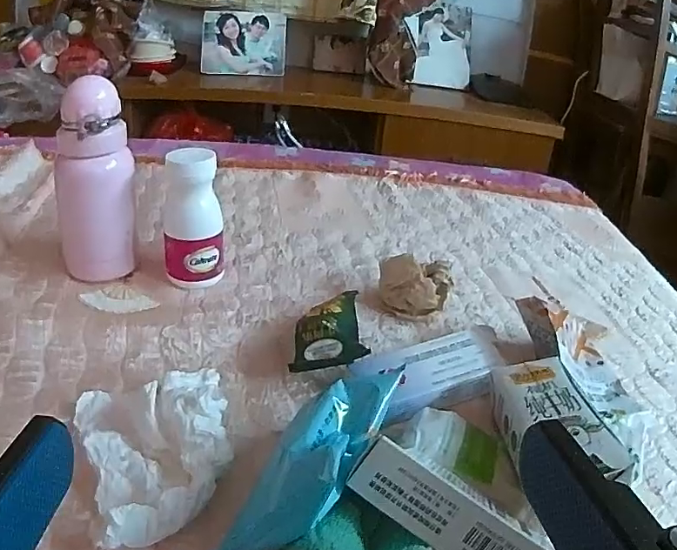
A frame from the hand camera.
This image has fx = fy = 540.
- How far off is pixel <676, 364> from whoever took this picture? Use a full sentence.
- The photo places pixel <676, 364> at a depth of 15.8 inches.
- Can you tell how far pixel <62, 286> is from the camera? Use a full sentence.
- From the viewpoint of this photo, pixel <62, 286> is 15.7 inches away.
- At what distance from the camera does pixel <191, 467> appear? Use a full sentence.
- The depth of pixel <191, 467> is 9.7 inches.
- Pixel <572, 465> is how far from pixel <191, 467>? Use a full sentence.
- The 3D distance between pixel <191, 467> and pixel <572, 465> comes to 8.1 inches.
- Is pixel <572, 465> more distant from the camera than 2 inches? Return a boolean.
- True
- Compared with pixel <121, 17>, is pixel <311, 531> closer to the camera? Return a boolean.
- True
- Tell me the distance from the camera to pixel <130, 264>. Use a full sentence.
- The camera's distance to pixel <130, 264> comes out to 16.6 inches.
- What's the length of the vector from pixel <121, 17> to pixel <311, 531>? Use a full sentence.
- Measured in 3D, the distance from pixel <121, 17> to pixel <311, 531> is 59.1 inches.
